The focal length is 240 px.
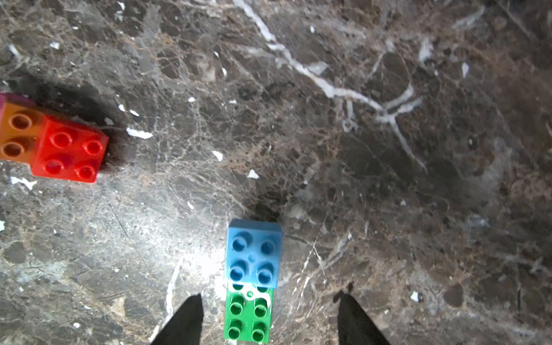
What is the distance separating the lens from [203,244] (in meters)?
0.175

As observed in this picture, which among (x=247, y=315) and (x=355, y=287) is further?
(x=355, y=287)

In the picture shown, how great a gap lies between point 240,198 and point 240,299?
62 millimetres

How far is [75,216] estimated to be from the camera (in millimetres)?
169

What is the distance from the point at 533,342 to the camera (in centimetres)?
19.2

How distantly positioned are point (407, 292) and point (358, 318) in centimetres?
13.6

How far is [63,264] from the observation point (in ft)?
0.563

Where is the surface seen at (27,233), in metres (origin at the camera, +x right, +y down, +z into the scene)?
(-0.187, 0.043, 0.169)

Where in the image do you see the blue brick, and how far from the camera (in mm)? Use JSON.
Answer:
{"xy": [254, 253], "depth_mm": 136}

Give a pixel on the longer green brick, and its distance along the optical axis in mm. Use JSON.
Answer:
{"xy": [248, 317], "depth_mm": 155}

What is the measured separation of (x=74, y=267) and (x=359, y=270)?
216 mm

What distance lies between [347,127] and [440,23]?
0.301 feet

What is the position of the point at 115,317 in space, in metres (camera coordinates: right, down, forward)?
(-0.124, 0.104, 0.177)

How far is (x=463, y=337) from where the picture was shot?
18.9cm

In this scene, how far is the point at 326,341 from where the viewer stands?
185 mm

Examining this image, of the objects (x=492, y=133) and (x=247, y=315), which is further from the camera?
(x=492, y=133)

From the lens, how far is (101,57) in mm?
161

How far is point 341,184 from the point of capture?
175 mm
